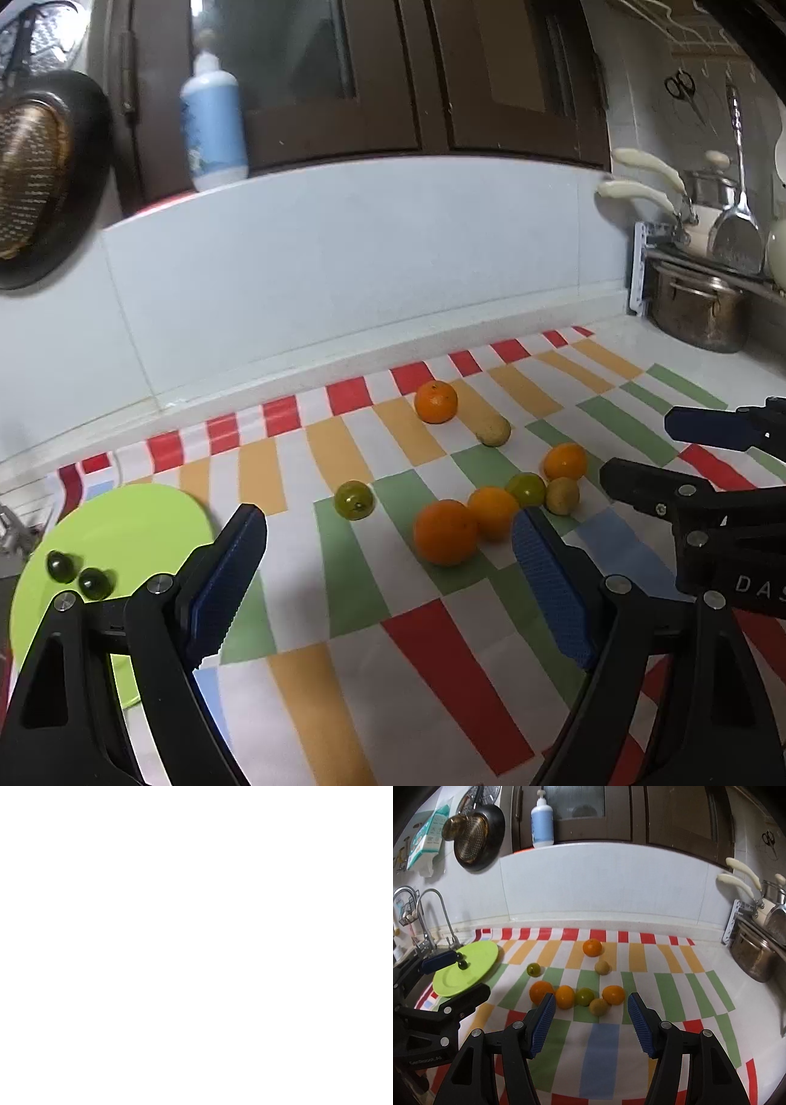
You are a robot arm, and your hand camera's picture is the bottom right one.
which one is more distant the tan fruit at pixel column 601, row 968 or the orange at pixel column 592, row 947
the orange
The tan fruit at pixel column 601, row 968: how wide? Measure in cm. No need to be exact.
~3 cm
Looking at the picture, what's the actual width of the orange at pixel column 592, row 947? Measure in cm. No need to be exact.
~5 cm
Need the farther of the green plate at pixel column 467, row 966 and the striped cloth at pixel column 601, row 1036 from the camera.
the green plate
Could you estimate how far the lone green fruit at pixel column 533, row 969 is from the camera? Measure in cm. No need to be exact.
~27 cm
